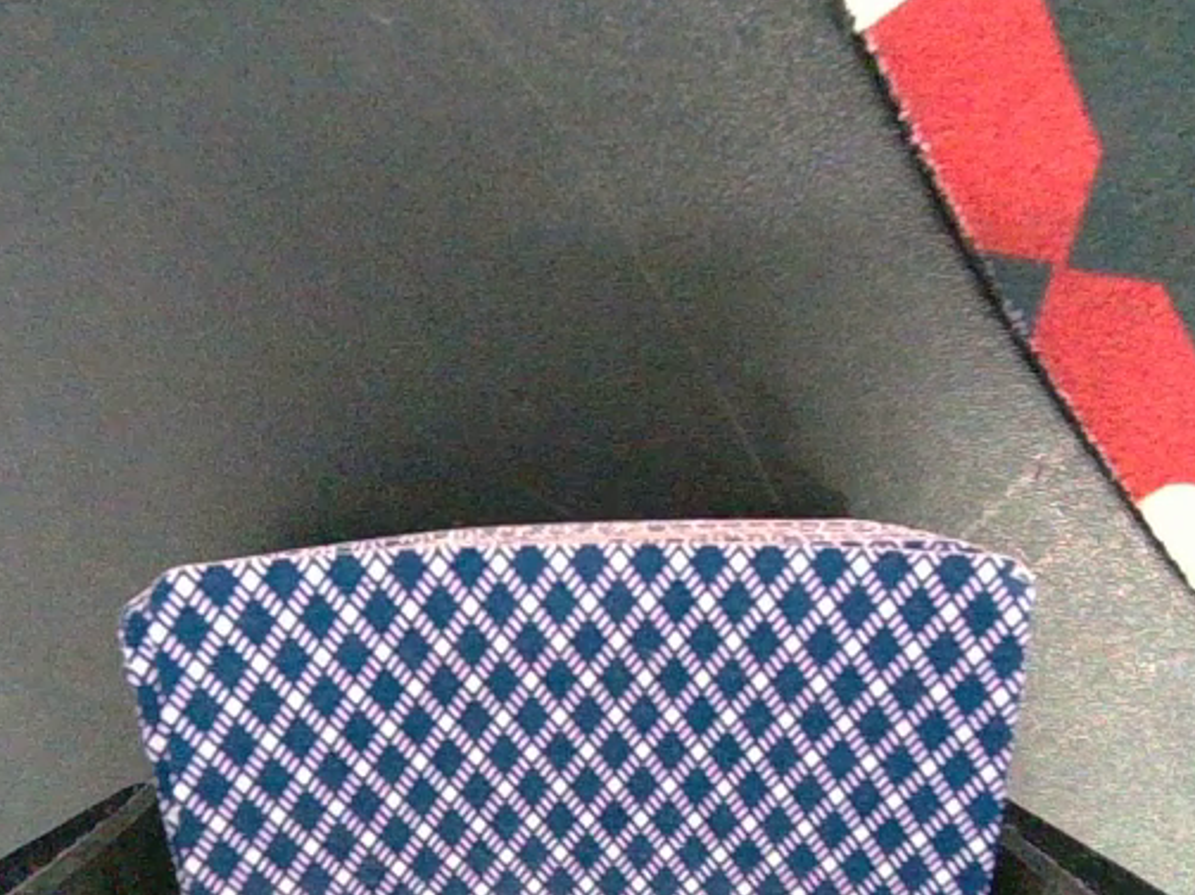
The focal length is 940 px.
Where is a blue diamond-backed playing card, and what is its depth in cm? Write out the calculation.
Position in the image: (616, 801)
Endpoints: (162, 801), (1001, 801)
Size in the image = 1001 - 162 = 839 px
Actual size ≈ 6.2 cm
Distance = focal length × actual size / size in the image = 940 × 6.2 / 839 = 6.9 cm
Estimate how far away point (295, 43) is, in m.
0.071
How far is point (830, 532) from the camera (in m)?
0.070
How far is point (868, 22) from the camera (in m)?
0.068
